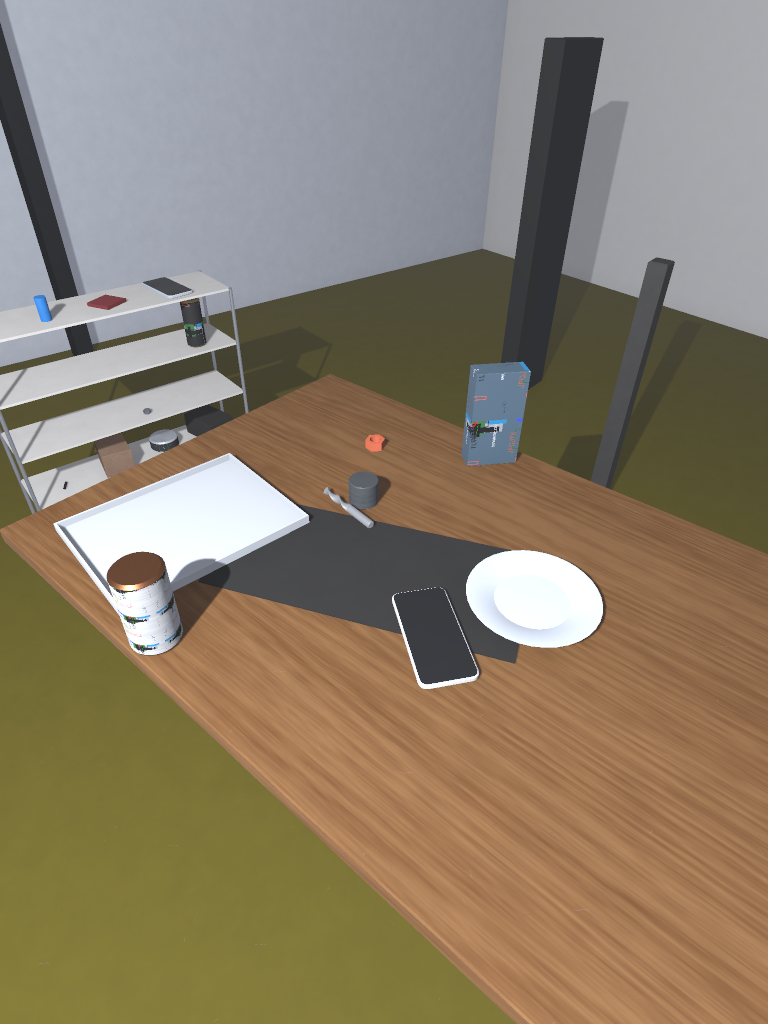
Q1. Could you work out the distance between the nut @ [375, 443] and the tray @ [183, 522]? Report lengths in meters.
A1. 0.373 m

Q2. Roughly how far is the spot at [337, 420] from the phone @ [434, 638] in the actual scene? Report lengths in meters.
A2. 0.592 m

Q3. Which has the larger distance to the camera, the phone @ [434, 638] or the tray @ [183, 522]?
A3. the tray

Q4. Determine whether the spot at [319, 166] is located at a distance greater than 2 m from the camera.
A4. yes

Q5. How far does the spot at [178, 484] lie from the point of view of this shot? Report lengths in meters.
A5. 1.072 m

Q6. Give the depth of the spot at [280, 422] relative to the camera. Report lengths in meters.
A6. 1.252 m

